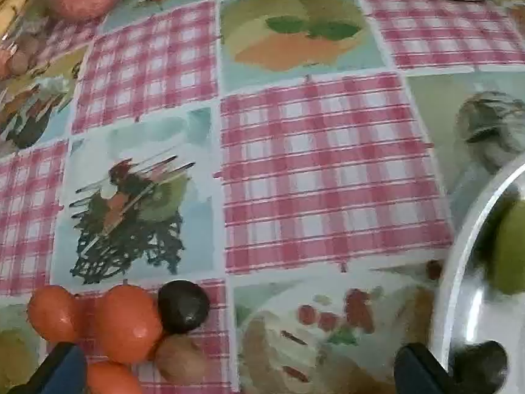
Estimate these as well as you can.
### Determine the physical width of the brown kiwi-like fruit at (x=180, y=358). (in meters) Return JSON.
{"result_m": 0.027}

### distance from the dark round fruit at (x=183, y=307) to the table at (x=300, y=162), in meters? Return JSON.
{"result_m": 0.105}

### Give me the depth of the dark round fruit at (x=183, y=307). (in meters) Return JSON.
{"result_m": 0.180}

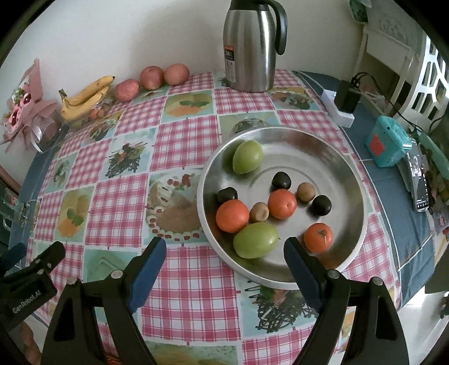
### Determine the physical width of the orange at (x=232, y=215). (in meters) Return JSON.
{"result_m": 0.039}

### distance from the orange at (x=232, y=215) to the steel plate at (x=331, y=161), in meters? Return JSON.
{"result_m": 0.185}

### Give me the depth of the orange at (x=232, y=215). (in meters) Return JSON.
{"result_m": 0.189}

